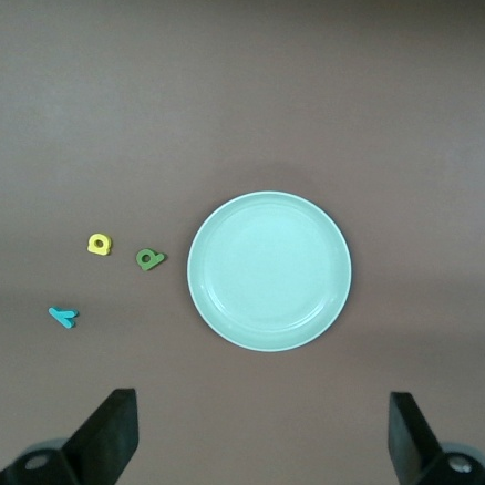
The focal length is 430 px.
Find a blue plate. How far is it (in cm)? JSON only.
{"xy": [268, 270], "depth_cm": 54.4}
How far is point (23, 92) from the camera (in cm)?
51.1
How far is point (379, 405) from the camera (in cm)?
57.5
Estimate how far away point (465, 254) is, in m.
0.547
